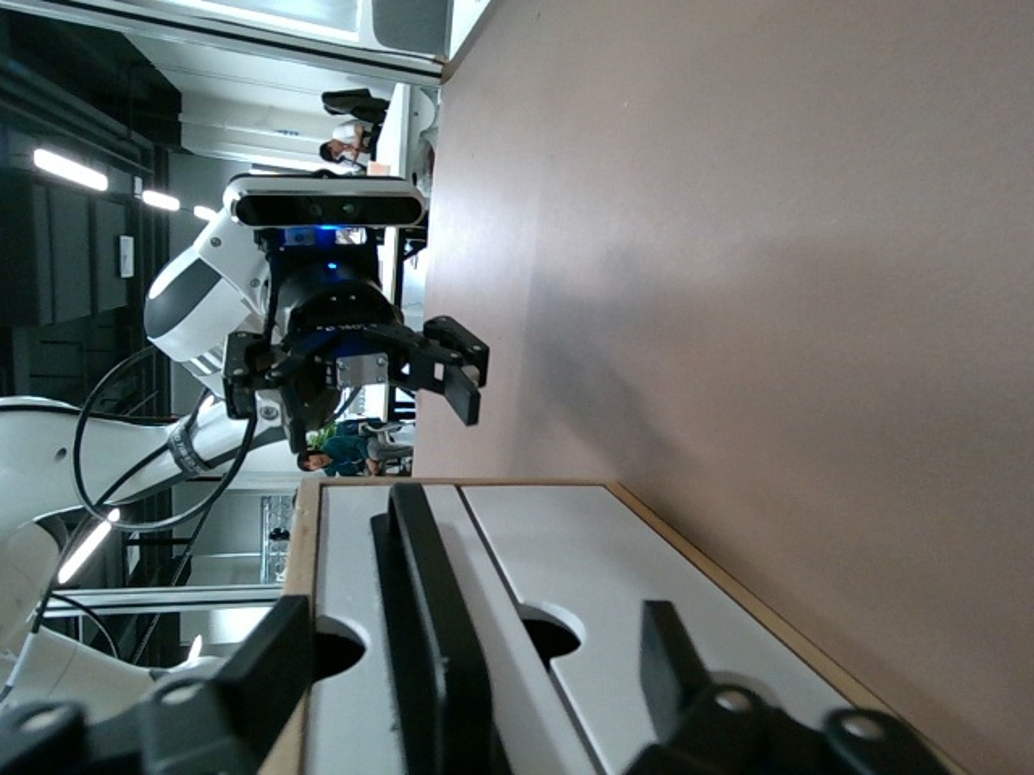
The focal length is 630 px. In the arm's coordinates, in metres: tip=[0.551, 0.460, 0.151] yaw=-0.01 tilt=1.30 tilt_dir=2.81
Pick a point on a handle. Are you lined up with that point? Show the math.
Handle: at (433, 646)
Spot straight below the gripper: (927, 587)
Offset right in the image ≈ -0.006 m
Offset up in the image ≈ -0.007 m
Image right, in the arm's axes = (cos(yaw), sin(yaw)) = (cos(-0.01), sin(-0.01)) = (1.000, -0.010)
Image up, in the arm's axes = (-sin(yaw), cos(yaw)) = (0.010, 1.000)
Move = offset right × image right + offset up × image up = -0.006 × (1.000, -0.010) + (-0.007) × (0.010, 1.000) = (-0.006, -0.007) m
Goal = tip + move = (0.551, 0.460) + (-0.006, -0.007) = (0.545, 0.453) m
Length of the move = √((-0.006)² + (-0.007)²) = 0.009 m
Lined up (within 0.02 m)? 0.009 < 0.02, so yes
